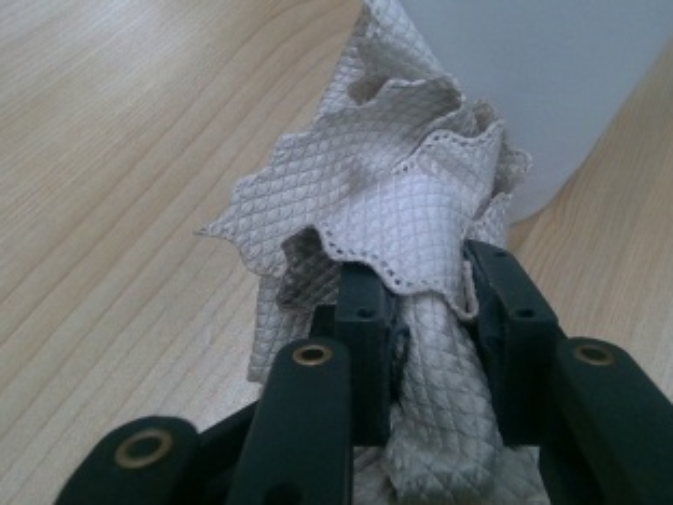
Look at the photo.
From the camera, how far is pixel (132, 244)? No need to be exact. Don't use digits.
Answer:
Seventeen centimetres.
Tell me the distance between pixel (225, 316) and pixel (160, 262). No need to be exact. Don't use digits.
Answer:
Three centimetres.
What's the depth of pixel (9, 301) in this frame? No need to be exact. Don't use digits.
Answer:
Sixteen centimetres.
